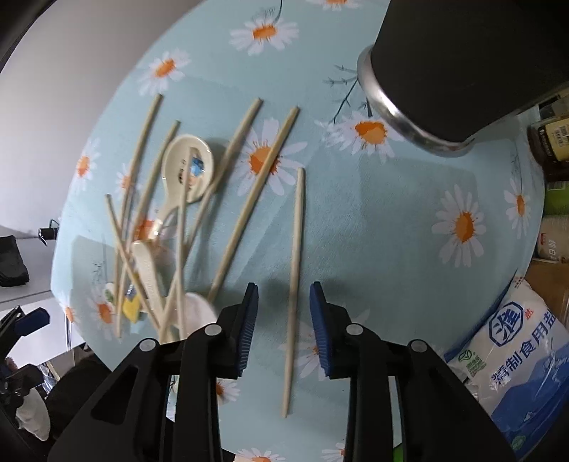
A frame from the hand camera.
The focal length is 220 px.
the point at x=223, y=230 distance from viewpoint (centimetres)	13.8
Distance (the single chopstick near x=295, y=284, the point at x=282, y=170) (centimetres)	7.2
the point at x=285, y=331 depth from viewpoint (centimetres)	13.7
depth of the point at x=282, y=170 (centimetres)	13.4
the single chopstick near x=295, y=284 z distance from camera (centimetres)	13.5
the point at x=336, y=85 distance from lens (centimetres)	12.8
